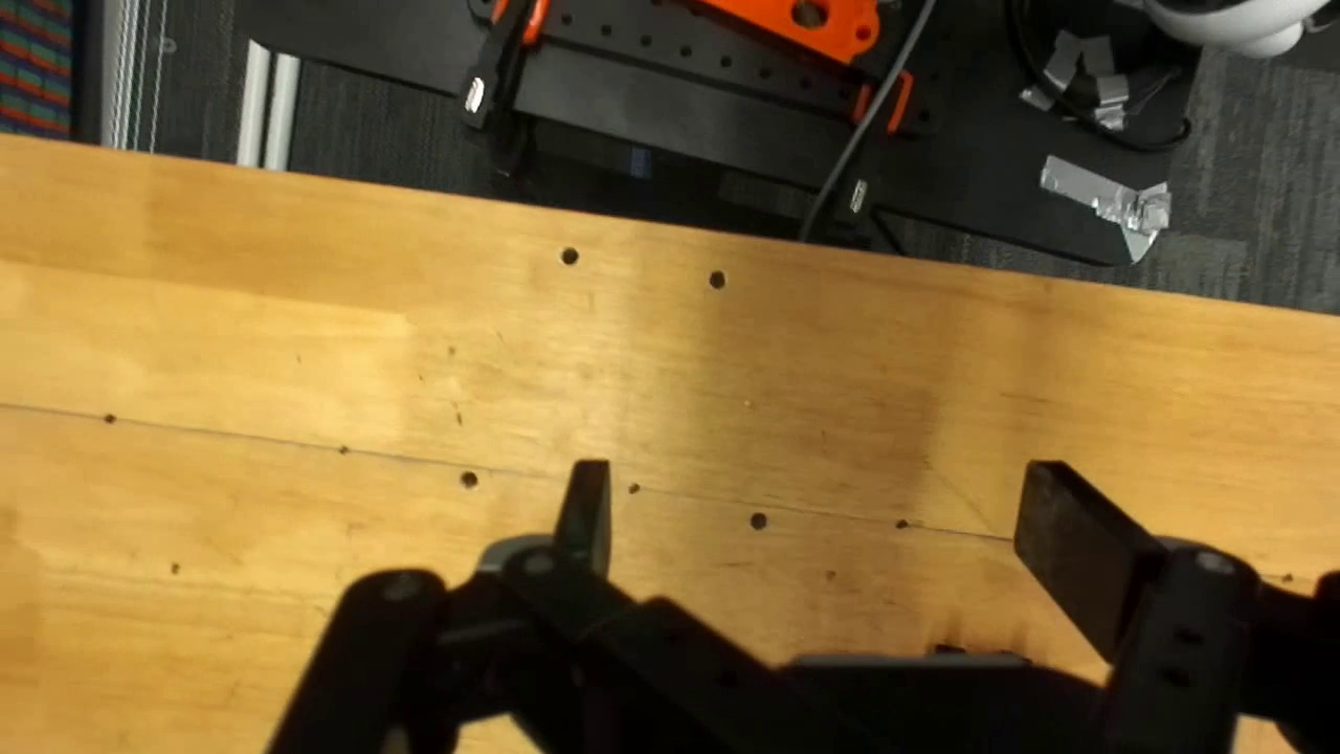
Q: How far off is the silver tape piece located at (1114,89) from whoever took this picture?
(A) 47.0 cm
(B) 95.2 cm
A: (A) 47.0 cm
